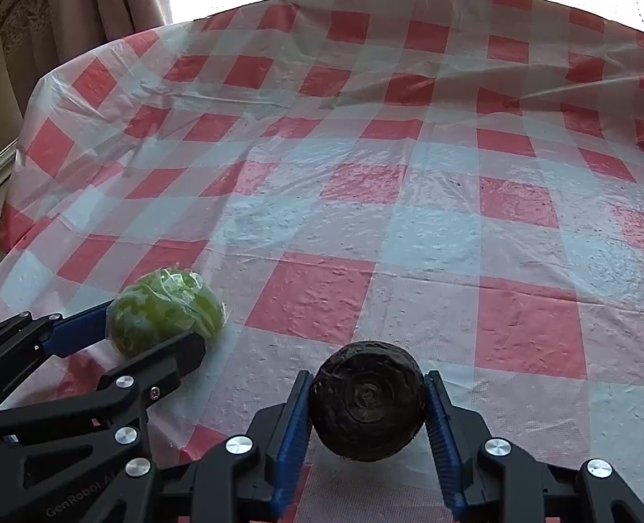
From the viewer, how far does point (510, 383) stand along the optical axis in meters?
0.124

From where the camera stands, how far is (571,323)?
0.137 meters

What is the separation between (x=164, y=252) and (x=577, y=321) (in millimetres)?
265

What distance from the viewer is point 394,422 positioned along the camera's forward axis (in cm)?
9.5

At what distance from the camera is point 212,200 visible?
27.3 cm

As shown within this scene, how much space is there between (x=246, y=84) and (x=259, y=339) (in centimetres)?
39.5

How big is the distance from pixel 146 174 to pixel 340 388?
359 millimetres

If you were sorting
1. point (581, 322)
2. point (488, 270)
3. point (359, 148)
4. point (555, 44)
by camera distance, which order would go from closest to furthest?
1. point (581, 322)
2. point (488, 270)
3. point (359, 148)
4. point (555, 44)

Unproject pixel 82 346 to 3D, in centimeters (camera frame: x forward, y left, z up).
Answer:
(14.7, 13.0, -4.0)

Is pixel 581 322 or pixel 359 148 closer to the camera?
pixel 581 322

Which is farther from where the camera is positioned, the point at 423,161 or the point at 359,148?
the point at 359,148

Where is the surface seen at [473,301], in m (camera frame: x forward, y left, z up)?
(0.159, -0.075, -0.019)

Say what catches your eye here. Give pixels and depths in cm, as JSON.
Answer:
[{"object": "dark wrinkled round fruit", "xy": [368, 402], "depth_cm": 9.9}, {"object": "checked tablecloth", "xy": [479, 206], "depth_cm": 21.4}]

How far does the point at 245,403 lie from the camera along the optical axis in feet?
0.461

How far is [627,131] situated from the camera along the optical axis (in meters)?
0.289

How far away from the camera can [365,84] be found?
0.401 meters

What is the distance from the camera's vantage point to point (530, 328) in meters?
0.141

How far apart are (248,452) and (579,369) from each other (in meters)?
0.144
